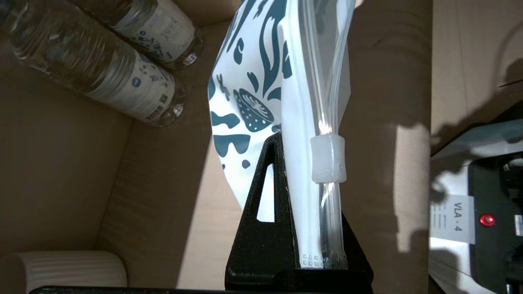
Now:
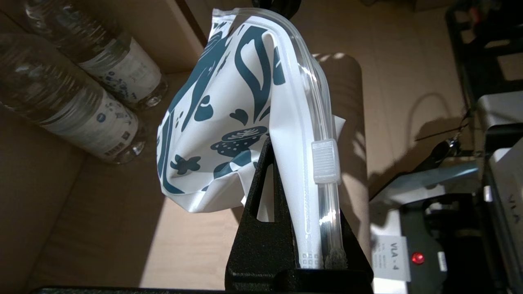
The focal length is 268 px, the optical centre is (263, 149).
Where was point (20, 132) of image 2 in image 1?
[71, 100]
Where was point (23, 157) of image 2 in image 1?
[77, 123]
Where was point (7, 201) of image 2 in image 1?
[70, 164]
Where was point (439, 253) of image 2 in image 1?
[516, 216]
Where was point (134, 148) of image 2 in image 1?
[174, 110]
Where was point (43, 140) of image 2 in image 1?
[92, 106]
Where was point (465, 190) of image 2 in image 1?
out of view
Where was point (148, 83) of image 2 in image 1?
[181, 40]
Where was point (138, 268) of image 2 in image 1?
[184, 228]
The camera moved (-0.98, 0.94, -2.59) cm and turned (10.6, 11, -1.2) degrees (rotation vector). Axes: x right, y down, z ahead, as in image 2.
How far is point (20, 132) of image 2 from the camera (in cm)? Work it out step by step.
Match in image 1: (71, 100)
Lens distortion: small
Without the rotation = (71, 100) rotated by (-10.6, -11, 1.2) degrees = (-14, 141)
Parallax in x = -14 − 20 = -34 px
Pixels from centre = -14 − 263 = -277 px
Depth = (focal length × move right − pixels from centre × move ahead) / parallax = (268 × (-0.98) − (-277) × (-2.59)) / (-34) = (-262.64 − 717.43) / (-34) = -980.07 / (-34) = 28.8 cm
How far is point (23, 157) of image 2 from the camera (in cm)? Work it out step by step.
Match in image 1: (77, 123)
Lens distortion: small
Without the rotation = (77, 123) rotated by (-10.6, -11, 1.2) degrees = (-11, 168)
Parallax in x = -11 − 23 = -34 px
Pixels from centre = -11 − 263 = -274 px
Depth = (focal length × move right − pixels from centre × move ahead) / parallax = (268 × (-0.98) − (-274) × (-2.59)) / (-34) = (-262.64 − 709.66) / (-34) = -972.3 / (-34) = 28.6 cm
